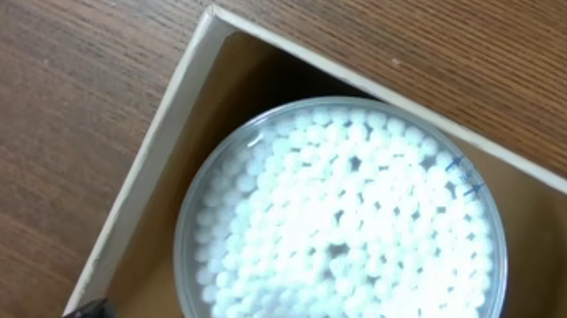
**Question:** What's the depth of the spot at pixel [525, 122] in this frame in centimetres? Reply in plain English.
**Answer:** The spot at pixel [525, 122] sits 19.2 centimetres from the camera.

**Question:** What's the depth of the spot at pixel [56, 130] in this frame in centimetres? Reply in plain English.
**Answer:** The spot at pixel [56, 130] sits 23.7 centimetres from the camera.

**Question:** What's the depth of the spot at pixel [290, 54] in this frame in centimetres? Reply in plain English.
**Answer:** The spot at pixel [290, 54] sits 21.0 centimetres from the camera.

**Question:** What's the depth of the spot at pixel [243, 184] in this frame in centimetres? Reply in plain English.
**Answer:** The spot at pixel [243, 184] sits 12.8 centimetres from the camera.

**Question:** What's the depth of the spot at pixel [338, 136] in this frame in centimetres? Reply in plain English.
**Answer:** The spot at pixel [338, 136] sits 12.3 centimetres from the camera.

**Question:** What's the depth of the spot at pixel [141, 248] in this frame in centimetres? Reply in plain English.
**Answer:** The spot at pixel [141, 248] sits 23.1 centimetres from the camera.

**Question:** What's the z-distance of the spot at pixel [305, 182] from the camera in centimetres? Reply in plain English.
**Answer:** In camera coordinates, the spot at pixel [305, 182] has a depth of 12.6 centimetres.

